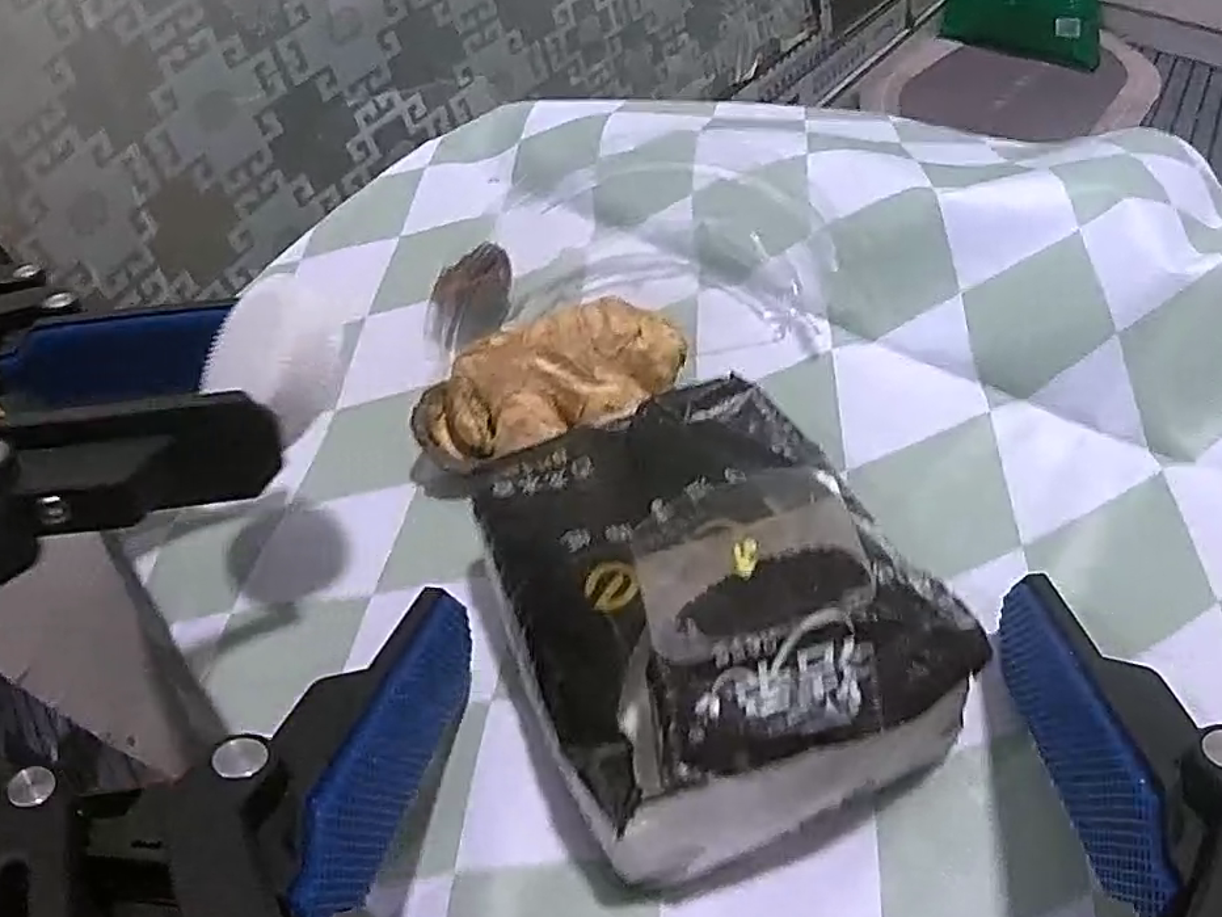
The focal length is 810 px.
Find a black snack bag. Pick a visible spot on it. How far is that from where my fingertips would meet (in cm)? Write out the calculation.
Where the fingertips would meet: at (738, 594), depth ≈ 12.9 cm
Black snack bag: at (737, 661), depth ≈ 9.3 cm
Ahead = object depth − fingertip depth = 9.3 − 12.9 = -3.6 cm
Right of the fingertips ≈ 0.0 cm
Down from the fingertips ≈ -0.2 cm
Distance = √(ahead² + right² + down²) = √((-3.6)² + 0.0² + (-0.2)²) = 3.6 cm
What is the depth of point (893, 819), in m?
0.097
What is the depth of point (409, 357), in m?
0.184
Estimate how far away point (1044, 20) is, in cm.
108.1
